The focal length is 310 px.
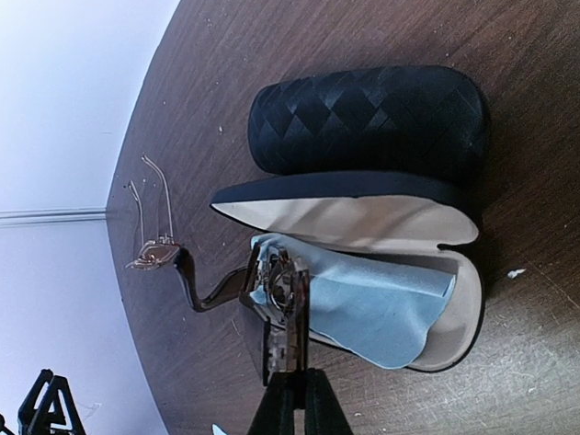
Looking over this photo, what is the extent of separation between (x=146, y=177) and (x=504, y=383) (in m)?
0.513

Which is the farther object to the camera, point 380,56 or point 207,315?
point 207,315

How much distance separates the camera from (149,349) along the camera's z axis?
54.0 centimetres

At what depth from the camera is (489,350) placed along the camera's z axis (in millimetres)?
128

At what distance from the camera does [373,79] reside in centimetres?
13.1

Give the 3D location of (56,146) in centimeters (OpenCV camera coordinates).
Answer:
(-51.4, -15.4, 54.2)

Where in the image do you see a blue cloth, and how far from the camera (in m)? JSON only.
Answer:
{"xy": [374, 304], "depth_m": 0.151}

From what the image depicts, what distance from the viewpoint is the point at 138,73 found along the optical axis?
49.3cm

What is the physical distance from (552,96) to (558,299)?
0.094 metres

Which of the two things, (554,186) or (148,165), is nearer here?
(554,186)

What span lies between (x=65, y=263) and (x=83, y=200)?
0.585ft

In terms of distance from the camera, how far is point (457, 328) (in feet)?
0.422

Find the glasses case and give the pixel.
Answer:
(364, 116)

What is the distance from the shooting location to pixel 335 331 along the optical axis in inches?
6.15

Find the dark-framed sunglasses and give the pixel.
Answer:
[277, 286]

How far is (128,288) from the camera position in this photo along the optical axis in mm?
606

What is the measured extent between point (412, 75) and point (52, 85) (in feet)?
1.986

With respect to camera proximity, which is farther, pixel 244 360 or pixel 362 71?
pixel 244 360

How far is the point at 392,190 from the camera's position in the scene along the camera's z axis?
0.109 metres

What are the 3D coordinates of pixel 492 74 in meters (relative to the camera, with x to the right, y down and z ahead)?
(0.100, -0.070, 0.121)
